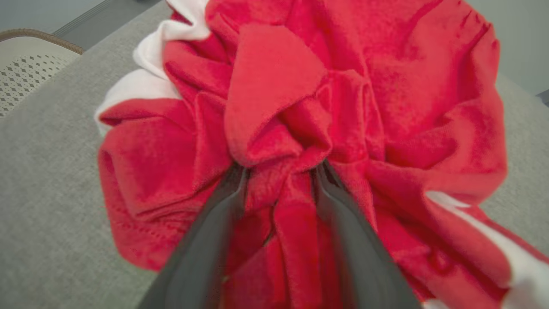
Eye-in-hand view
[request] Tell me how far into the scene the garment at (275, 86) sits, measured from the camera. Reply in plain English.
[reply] The garment at (275, 86) appears at a camera distance of 8.0 cm.
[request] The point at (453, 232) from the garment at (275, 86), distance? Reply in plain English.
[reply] A straight line from the point at (453, 232) to the garment at (275, 86) would be 8.0 cm long.
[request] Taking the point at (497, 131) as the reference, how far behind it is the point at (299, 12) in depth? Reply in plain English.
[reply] The extra depth of the point at (299, 12) over the point at (497, 131) is 3.0 cm.
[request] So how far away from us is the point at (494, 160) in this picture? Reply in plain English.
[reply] The camera sees the point at (494, 160) at a depth of 8.1 cm.
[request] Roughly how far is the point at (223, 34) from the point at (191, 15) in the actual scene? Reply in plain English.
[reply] The point at (223, 34) and the point at (191, 15) are 2.1 cm apart.
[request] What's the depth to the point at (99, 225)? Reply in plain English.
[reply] Measured from the camera, the point at (99, 225) is 8.6 cm away.
